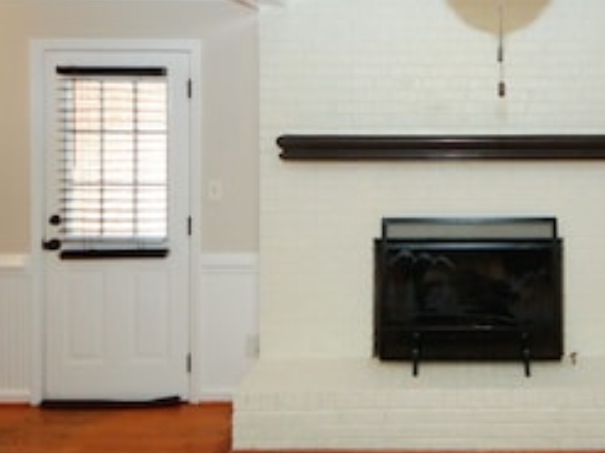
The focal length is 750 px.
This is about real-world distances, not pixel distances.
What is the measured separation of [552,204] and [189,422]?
89.0 inches

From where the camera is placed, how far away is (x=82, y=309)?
462cm

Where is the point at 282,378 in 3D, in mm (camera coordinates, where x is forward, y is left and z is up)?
(3911, 67, -757)

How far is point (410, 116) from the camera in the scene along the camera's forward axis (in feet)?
13.6

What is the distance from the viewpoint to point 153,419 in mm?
4330

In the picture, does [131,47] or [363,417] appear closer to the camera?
[363,417]

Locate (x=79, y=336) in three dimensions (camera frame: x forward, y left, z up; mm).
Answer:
(4637, 1183, -612)

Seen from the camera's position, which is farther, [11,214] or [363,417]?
[11,214]

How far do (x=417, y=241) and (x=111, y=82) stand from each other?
1.94m

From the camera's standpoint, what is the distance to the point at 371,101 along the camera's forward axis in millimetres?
4186

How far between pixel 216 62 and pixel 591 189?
2208mm

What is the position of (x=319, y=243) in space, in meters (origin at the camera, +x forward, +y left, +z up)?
(4.28, -0.12, -0.09)

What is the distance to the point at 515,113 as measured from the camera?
4.01 metres

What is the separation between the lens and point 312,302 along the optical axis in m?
4.28

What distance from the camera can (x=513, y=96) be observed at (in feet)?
13.1

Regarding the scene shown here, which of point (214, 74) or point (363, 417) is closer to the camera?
point (363, 417)

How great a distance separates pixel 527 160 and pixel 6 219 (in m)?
2.94

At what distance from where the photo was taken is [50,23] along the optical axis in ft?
15.0

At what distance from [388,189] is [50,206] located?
188cm

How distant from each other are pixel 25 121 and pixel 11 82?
0.23 m

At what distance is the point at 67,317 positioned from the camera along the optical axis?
4.64 meters
